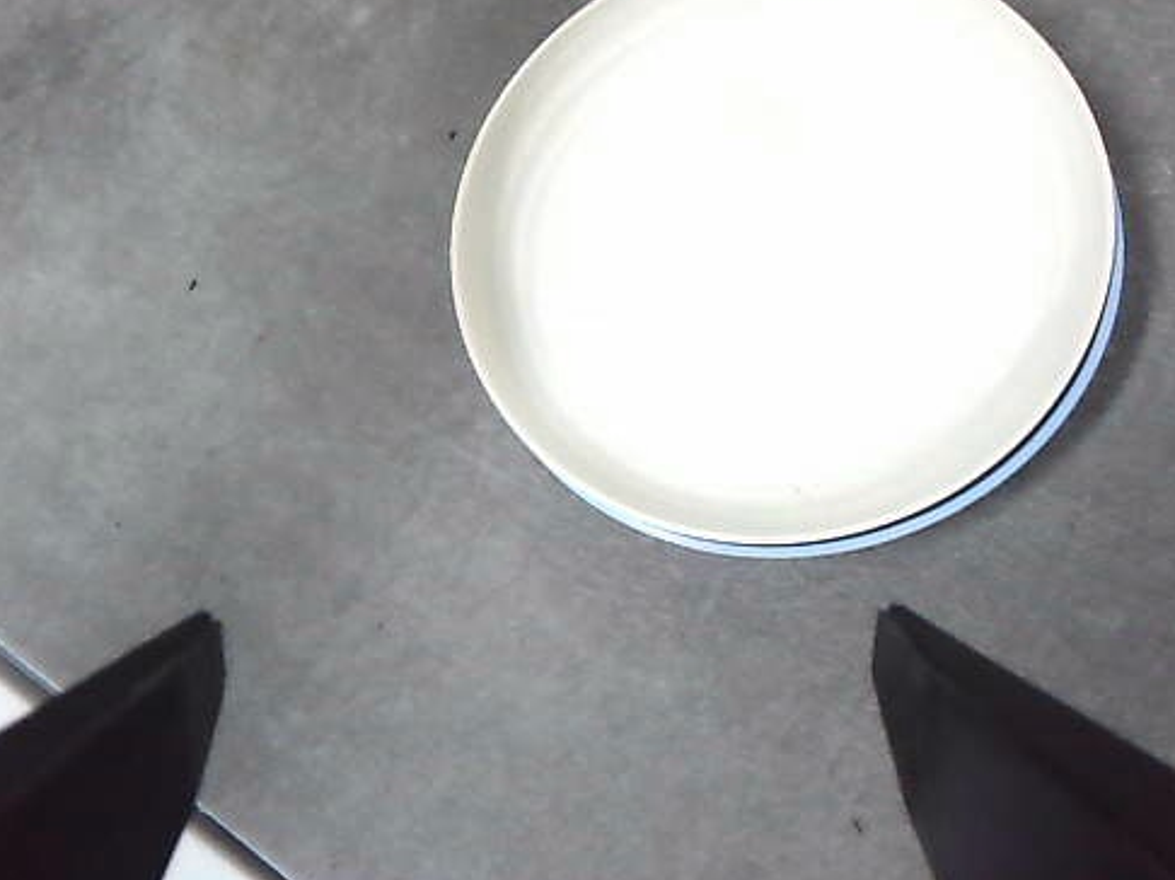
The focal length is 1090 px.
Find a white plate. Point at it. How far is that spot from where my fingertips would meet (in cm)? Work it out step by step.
Where the fingertips would meet: at (557, 645), depth ≈ 12.3 cm
White plate: at (784, 230), depth ≈ 37.0 cm
Ahead = object depth - fingertip depth = 37.0 - 12.3 = 24.7 cm
Right of the fingertips ≈ 7.9 cm
Down from the fingertips ≈ -8.2 cm
Distance = sqrt(ahead^2 + right^2 + down^2) = sqrt(24.7^2 + 7.9^2 + (-8.2)^2) = 27.2 cm
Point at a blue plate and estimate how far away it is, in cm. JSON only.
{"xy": [929, 518], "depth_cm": 31.4}
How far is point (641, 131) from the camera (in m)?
0.394
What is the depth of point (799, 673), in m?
0.325
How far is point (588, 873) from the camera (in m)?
0.321
